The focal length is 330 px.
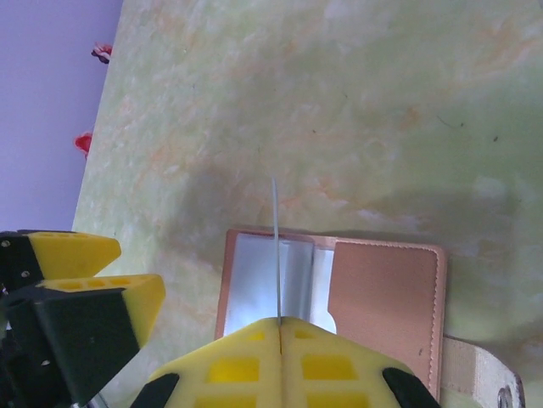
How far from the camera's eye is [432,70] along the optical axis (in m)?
0.175

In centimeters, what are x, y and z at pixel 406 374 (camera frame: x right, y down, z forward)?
(2.5, 3.2, 6.1)

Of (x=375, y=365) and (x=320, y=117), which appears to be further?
(x=320, y=117)

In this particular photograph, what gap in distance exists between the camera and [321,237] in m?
0.205

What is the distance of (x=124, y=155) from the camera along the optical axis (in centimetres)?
45.0

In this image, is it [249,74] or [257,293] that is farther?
[249,74]

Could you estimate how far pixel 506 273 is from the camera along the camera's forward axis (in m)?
0.138

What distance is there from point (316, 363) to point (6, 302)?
0.482ft

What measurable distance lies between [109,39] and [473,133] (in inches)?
27.28

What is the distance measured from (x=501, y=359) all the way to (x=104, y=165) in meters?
0.518

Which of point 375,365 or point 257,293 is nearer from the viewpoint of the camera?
point 375,365

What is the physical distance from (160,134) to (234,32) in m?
0.143

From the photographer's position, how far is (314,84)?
23.1 centimetres

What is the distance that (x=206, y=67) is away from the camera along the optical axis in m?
0.336

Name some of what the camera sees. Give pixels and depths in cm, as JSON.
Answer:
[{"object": "card holder", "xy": [383, 289], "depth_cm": 17.3}]

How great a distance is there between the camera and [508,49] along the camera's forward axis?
151mm

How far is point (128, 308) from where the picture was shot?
0.165 m

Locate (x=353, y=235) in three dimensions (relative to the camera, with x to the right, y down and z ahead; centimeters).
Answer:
(4.6, 1.8, 19.1)
